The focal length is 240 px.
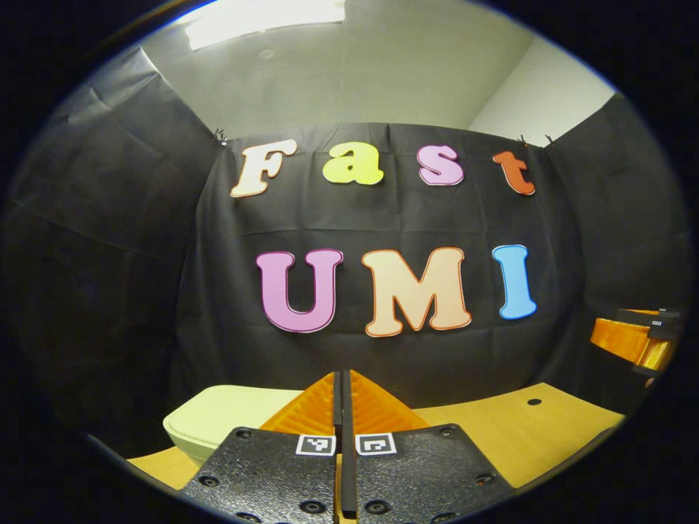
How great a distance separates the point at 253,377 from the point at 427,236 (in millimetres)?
853

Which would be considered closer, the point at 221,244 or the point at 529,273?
the point at 529,273

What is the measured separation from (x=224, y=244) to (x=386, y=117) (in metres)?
1.897

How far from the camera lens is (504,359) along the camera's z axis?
0.597 m

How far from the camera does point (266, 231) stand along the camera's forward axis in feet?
2.561

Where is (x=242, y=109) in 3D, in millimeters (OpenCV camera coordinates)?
(-963, -1591, 1513)

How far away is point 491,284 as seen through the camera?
25.98 inches

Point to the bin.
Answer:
(220, 422)

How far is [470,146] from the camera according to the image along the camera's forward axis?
0.773 m

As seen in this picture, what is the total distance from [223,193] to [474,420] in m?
1.302

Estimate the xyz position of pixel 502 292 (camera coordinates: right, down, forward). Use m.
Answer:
(0.506, 0.113, 0.646)

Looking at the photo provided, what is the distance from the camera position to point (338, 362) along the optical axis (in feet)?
2.246

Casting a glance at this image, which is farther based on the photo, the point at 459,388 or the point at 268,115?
the point at 268,115

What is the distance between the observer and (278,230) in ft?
2.541

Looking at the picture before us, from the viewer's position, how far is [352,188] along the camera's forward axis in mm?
791

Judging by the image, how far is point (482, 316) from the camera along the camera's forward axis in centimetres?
64.0

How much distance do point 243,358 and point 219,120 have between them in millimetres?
2329

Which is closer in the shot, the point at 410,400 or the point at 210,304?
the point at 410,400
